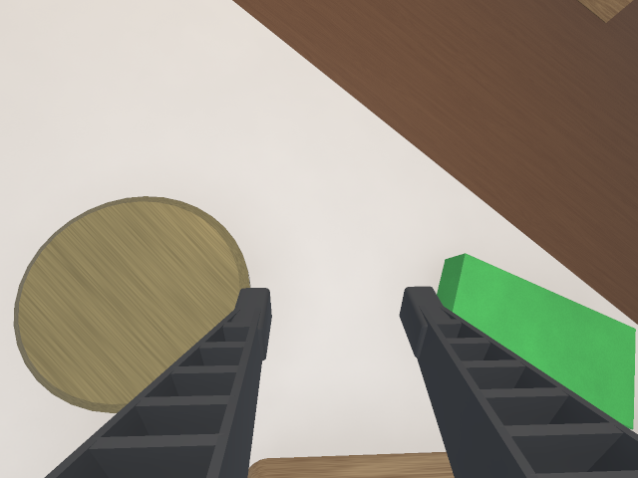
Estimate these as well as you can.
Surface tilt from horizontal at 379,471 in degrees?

90

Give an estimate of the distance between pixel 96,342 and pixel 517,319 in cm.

19.8

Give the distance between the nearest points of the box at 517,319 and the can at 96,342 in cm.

9.9

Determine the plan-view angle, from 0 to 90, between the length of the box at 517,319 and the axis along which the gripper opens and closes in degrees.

22

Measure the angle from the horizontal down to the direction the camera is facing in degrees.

72

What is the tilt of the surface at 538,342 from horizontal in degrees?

0

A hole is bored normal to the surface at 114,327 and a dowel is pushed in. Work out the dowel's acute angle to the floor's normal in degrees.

0

